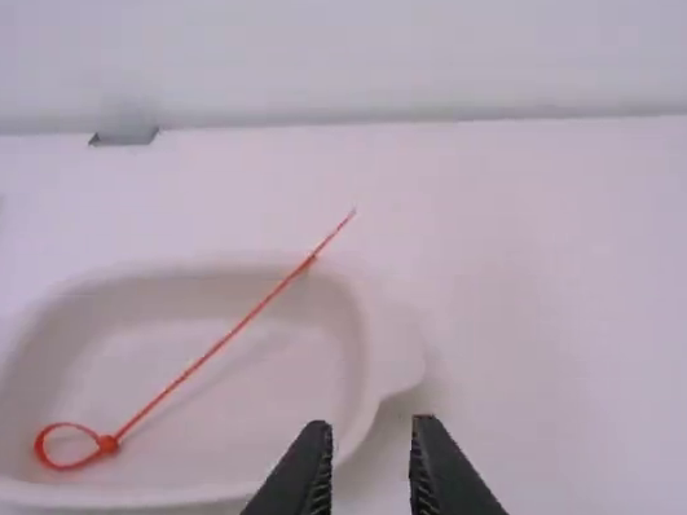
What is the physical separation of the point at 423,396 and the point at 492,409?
0.04 m

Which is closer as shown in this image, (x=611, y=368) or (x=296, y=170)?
(x=611, y=368)

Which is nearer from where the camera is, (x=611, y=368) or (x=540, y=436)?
(x=540, y=436)

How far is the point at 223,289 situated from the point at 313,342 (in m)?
0.07

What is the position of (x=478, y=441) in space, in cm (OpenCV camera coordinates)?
(6.8, 9.4, 25.3)

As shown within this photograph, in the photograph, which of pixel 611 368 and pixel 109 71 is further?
pixel 109 71

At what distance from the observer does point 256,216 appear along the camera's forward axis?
41.7 centimetres

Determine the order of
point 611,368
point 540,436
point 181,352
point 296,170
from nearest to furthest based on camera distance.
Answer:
point 540,436 → point 611,368 → point 181,352 → point 296,170

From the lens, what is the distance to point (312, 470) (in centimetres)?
7.2

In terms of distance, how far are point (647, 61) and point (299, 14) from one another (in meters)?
0.36

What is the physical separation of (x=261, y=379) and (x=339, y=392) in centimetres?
4.6

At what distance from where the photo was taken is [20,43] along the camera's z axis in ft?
1.68

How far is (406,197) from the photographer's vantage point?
0.43m

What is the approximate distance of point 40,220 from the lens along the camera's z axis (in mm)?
428

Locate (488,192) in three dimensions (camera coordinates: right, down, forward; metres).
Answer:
(0.124, -0.056, 0.428)

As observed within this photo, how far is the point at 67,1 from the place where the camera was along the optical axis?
1.603ft

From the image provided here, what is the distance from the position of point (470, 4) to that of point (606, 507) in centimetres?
43.8

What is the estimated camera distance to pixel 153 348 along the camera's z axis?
0.31 meters

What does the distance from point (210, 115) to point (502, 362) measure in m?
0.41

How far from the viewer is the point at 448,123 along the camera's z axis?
529mm

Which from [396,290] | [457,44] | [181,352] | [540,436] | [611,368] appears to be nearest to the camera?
[540,436]

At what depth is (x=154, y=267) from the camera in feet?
1.03

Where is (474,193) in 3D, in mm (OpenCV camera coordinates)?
(111, -55, 428)
